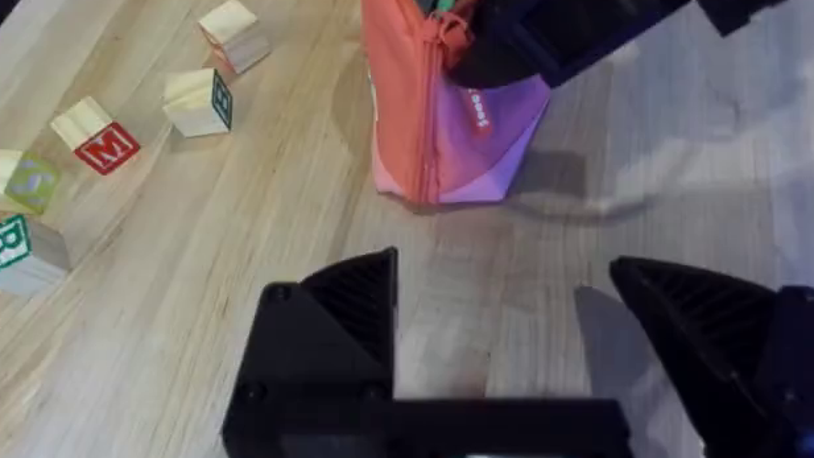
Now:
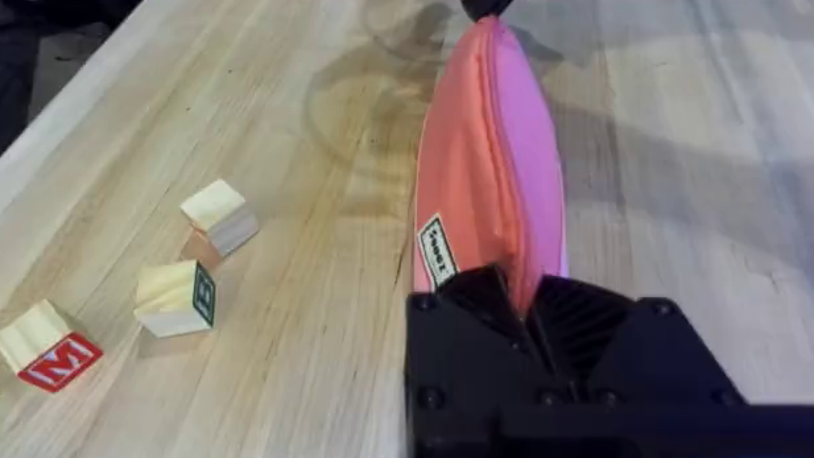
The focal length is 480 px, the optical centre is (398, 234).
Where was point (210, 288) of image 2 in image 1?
[227, 97]
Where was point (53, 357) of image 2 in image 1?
[100, 142]
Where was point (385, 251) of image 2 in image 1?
hidden
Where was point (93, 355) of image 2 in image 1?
[132, 147]
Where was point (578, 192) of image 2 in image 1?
hidden
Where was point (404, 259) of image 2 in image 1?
hidden
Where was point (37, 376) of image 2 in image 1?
[90, 157]
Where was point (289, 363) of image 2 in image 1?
[294, 161]
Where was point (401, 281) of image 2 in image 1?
hidden
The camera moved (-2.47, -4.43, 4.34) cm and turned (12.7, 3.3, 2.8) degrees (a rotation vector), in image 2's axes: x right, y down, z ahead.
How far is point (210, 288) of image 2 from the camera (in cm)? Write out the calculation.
Match in image 1: (227, 97)
Lens distortion: small
Corrected for the turn = (227, 97) rotated by (-12.7, -3.3, -2.8) degrees = (198, 214)
Parallax in y = 214 - 288 = -74 px
Pixels from centre = 214 - 234 = -20 px
Depth = (focal length × move down - pixels from centre × move ahead) / parallax = (480 × (-4.43) - (-20) × 4.34) / (-74) = (-2126.4 - (-86.8)) / (-74) = -2039.6 / (-74) = 27.6 cm
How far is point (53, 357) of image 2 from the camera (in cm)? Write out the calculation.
Match in image 1: (100, 142)
Lens distortion: small
Corrected for the turn = (100, 142) rotated by (-12.7, -3.3, -2.8) degrees = (63, 264)
Parallax in y = 264 - 357 = -93 px
Pixels from centre = 264 - 234 = 30 px
Depth = (focal length × move down - pixels from centre × move ahead) / parallax = (480 × (-4.43) - 30 × 4.34) / (-93) = (-2126.4 - 130.2) / (-93) = -2256.6 / (-93) = 24.3 cm
